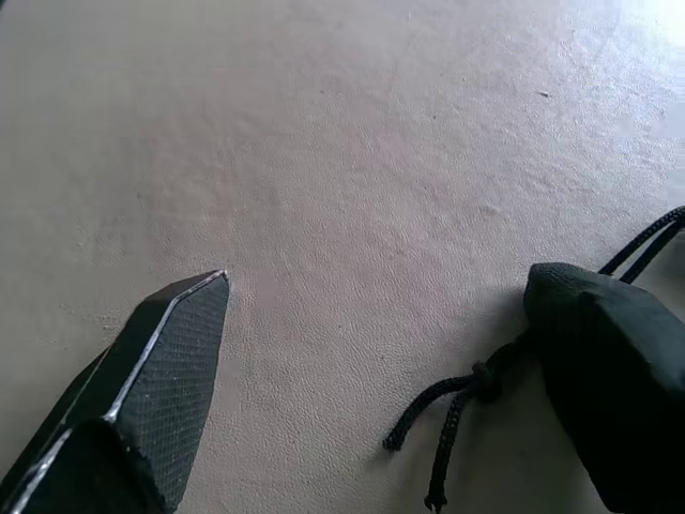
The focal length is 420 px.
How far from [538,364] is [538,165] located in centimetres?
5.8

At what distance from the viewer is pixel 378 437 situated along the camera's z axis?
3.38 inches

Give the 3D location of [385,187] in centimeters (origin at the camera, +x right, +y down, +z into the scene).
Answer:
(1.3, -2.1, 12.1)

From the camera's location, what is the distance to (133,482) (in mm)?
58

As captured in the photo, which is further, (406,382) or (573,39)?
(573,39)

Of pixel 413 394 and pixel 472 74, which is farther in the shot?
pixel 472 74

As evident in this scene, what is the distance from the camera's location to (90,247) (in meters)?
0.12

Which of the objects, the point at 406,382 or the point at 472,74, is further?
the point at 472,74

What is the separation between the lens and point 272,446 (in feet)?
0.28

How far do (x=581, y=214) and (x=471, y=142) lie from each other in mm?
37

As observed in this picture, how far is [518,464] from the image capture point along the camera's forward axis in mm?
82

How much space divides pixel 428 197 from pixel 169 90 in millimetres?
103

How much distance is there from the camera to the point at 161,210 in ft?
0.40

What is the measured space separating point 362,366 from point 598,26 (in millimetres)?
149

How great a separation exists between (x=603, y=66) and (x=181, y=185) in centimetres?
14.1

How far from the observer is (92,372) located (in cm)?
6.3

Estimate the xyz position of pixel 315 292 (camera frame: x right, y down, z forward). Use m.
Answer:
(-0.006, 0.008, 0.106)

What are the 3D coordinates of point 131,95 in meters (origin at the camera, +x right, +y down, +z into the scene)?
(-0.076, -0.060, 0.152)

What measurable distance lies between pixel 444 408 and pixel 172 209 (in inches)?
3.59

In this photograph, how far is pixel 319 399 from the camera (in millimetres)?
91

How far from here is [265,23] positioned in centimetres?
17.0
